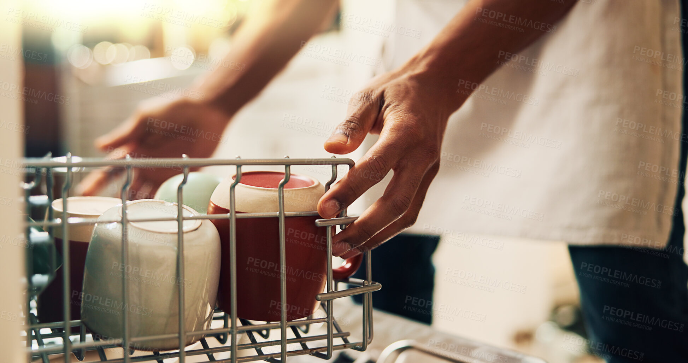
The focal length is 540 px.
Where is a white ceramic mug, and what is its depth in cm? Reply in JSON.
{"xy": [150, 275], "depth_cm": 34.1}
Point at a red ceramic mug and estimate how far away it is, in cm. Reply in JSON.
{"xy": [268, 247], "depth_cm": 37.0}
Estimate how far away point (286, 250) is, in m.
0.372
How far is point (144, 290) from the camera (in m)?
0.344
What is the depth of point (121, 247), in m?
0.342
